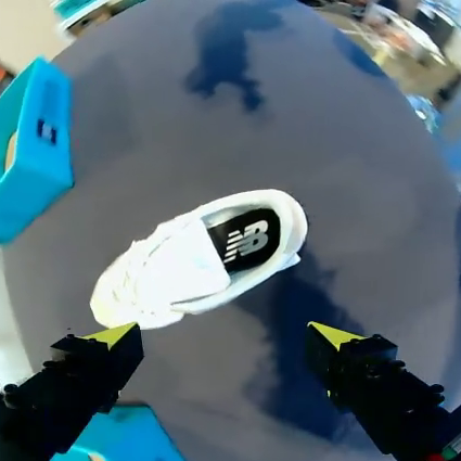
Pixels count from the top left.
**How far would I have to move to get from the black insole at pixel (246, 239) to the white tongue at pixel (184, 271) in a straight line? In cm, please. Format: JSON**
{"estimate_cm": 8.4}

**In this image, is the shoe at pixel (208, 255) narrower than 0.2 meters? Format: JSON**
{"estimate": true}

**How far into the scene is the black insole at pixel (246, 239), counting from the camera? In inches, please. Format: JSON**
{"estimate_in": 9.8}

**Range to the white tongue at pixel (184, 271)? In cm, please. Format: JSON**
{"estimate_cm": 19.8}

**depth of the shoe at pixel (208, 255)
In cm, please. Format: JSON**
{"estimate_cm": 20.0}

